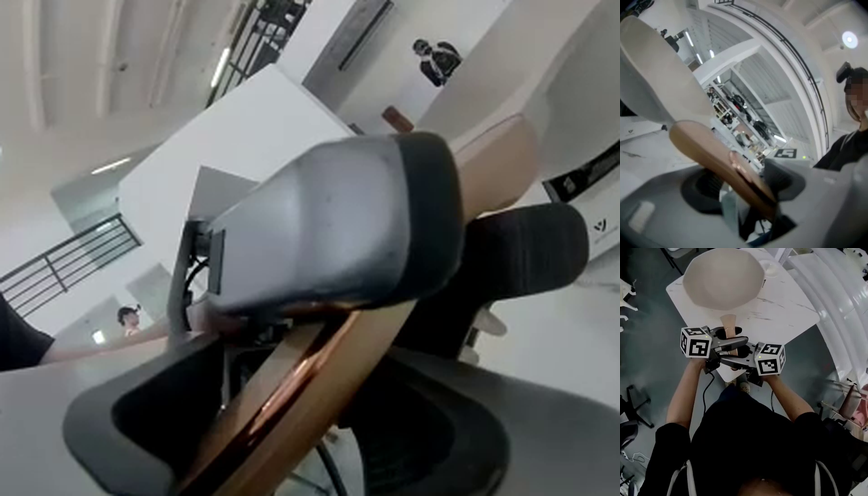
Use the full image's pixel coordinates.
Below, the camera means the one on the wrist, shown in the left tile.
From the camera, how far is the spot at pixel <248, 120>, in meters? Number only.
2.042
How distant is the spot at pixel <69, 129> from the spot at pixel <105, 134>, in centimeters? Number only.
83.7
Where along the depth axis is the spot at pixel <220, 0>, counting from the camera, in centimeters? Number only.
433.1
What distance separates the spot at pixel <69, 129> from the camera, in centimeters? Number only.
431.8
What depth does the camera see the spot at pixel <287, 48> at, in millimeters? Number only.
2814
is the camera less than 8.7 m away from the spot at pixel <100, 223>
Yes.
